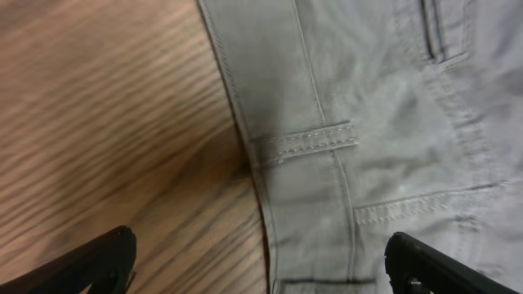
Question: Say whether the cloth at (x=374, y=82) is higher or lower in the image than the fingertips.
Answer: higher

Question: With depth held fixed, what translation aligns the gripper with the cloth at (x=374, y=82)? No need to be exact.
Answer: right 6 cm, up 4 cm

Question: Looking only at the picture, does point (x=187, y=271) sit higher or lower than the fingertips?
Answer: lower

